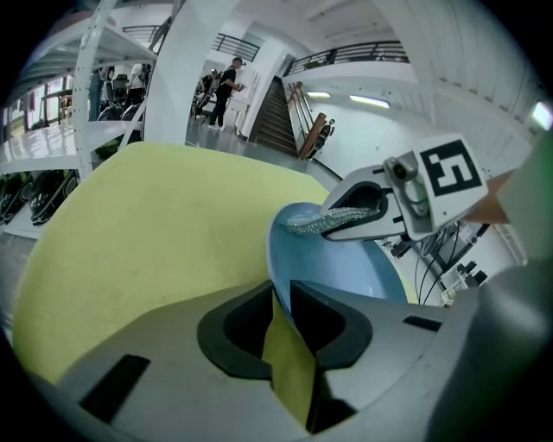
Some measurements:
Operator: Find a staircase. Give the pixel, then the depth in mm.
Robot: (276, 122), 3035mm
